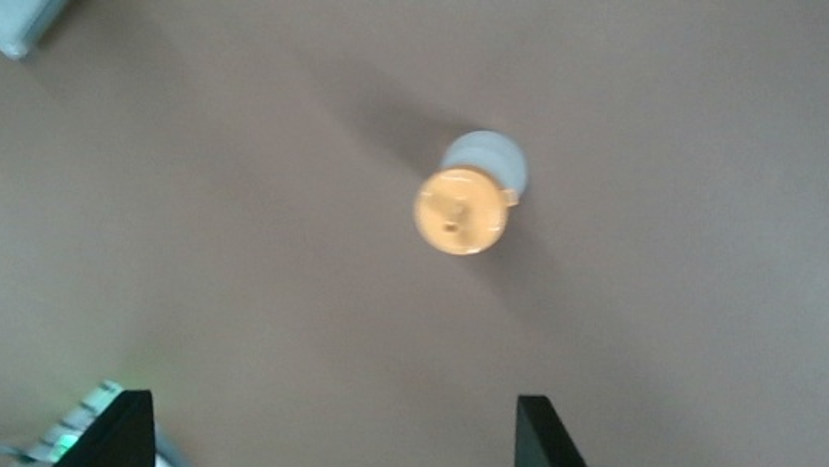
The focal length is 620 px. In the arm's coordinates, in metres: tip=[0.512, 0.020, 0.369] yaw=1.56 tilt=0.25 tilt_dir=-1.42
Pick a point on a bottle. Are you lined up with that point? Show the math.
Bottle: pixel (472, 203)
Spot straight below the gripper: (448, 225)
Gap right in the picture ≈ 0.014 m
Gap up in the picture ≈ 0.013 m
Picture right, in the arm's axes = (cos(yaw), sin(yaw)) = (cos(1.56), sin(1.56)) = (0.011, 1.000)
Picture up, in the arm's axes = (-sin(yaw), cos(yaw)) = (-1.000, 0.011)
Move = gap right × picture right + gap up × picture up = 0.014 × (0.011, 1.000) + 0.013 × (-1.000, 0.011) = (-0.013, 0.014) m
Goal = tip + move = (0.512, 0.020) + (-0.013, 0.014) = (0.499, 0.034) m
Distance to move = √((-0.013)² + 0.014²) = 0.019 m
Lined up (within 0.02 m)? 0.019 < 0.02, so yes
